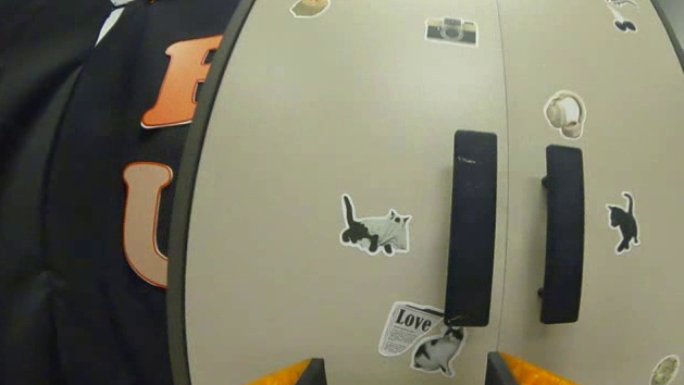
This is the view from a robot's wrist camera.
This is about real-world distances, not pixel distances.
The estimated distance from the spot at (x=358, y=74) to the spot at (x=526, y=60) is 165mm.
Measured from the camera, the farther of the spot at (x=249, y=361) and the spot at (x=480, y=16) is the spot at (x=480, y=16).
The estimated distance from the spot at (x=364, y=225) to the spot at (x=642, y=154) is 289mm.
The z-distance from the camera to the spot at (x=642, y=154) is 250mm.
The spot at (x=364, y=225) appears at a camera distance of 261mm.
